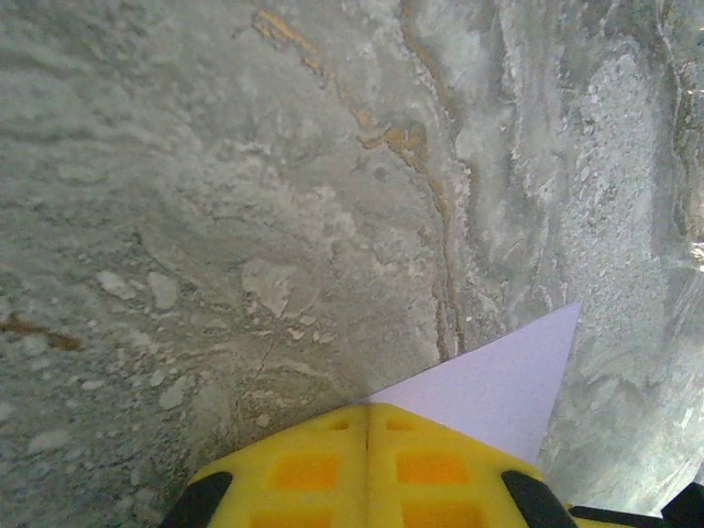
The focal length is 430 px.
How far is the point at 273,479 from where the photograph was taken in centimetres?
6.6

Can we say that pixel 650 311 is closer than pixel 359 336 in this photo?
No

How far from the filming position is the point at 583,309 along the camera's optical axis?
146mm

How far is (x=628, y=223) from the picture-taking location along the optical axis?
0.145 m

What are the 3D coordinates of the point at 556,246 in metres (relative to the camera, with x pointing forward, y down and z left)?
(0.119, -0.005, -0.055)

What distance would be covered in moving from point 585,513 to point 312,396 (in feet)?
0.530

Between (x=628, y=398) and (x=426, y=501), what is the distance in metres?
0.214

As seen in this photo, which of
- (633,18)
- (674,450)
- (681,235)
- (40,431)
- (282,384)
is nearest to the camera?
(40,431)

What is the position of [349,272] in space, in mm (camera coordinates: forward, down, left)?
(77, 1, 1)

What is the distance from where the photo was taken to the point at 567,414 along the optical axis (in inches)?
6.77

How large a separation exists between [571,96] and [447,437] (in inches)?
3.19

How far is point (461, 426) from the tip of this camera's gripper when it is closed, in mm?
43

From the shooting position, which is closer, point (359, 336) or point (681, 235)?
point (359, 336)

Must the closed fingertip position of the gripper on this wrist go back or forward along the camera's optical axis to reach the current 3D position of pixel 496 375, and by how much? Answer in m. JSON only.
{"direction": "forward", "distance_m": 0.032}

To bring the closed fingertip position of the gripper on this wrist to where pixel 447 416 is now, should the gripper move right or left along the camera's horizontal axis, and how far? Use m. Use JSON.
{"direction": "right", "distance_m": 0.023}

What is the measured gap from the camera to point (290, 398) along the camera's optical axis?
79mm

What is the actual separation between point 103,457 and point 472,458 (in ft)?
0.179

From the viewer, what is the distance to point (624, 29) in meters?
0.103

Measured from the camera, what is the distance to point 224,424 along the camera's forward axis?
72mm

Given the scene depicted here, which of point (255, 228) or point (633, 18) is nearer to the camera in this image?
point (255, 228)

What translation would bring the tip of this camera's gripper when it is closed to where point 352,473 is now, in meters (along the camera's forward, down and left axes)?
(-0.030, -0.004, 0.002)

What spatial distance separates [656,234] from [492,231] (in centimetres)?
10.6

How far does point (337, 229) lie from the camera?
0.072 m

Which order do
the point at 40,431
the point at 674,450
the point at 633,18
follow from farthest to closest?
the point at 674,450 > the point at 633,18 > the point at 40,431

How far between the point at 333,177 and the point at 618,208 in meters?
0.110

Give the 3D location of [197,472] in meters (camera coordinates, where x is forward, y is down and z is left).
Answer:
(0.065, 0.032, 0.024)

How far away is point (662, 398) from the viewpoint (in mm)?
271
